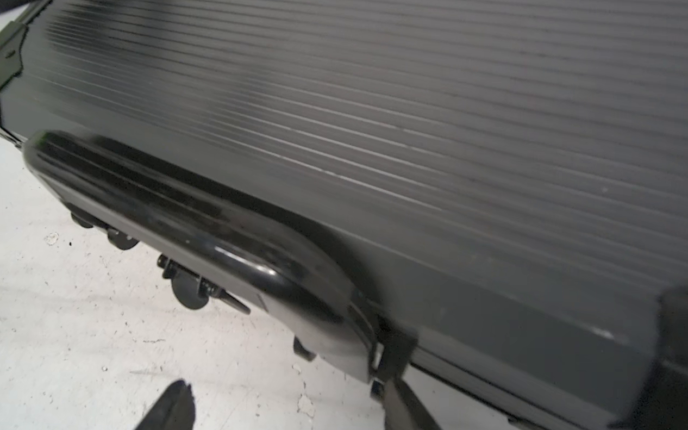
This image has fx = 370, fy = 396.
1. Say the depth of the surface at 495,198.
I'd estimate 0.096 m.
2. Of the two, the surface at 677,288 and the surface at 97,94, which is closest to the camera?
The surface at 677,288 is nearer the lens.
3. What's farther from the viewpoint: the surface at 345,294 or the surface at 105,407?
The surface at 105,407 is deeper.
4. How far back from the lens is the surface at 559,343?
Depth: 0.086 m.
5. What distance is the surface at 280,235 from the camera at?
Approximately 0.091 m.
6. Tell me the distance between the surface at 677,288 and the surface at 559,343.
Roughly 0.024 m in a straight line.
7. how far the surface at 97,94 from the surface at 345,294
The distance is about 0.122 m.
